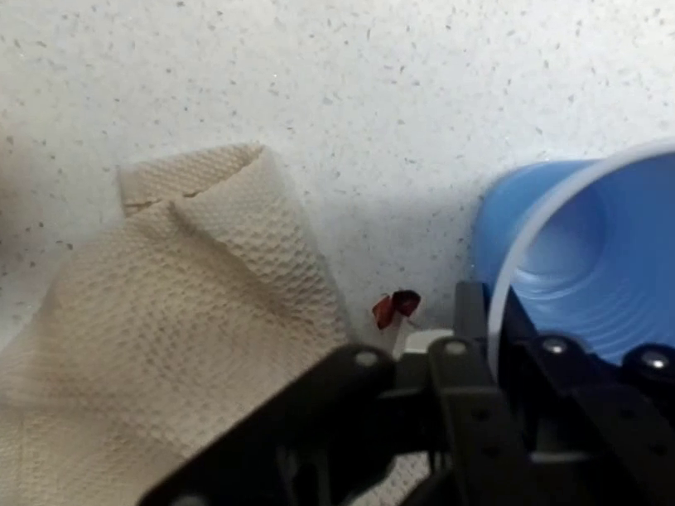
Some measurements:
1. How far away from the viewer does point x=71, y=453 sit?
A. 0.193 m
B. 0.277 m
B
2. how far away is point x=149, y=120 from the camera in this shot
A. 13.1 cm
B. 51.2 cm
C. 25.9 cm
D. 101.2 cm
C
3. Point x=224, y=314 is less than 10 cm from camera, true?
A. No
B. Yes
A
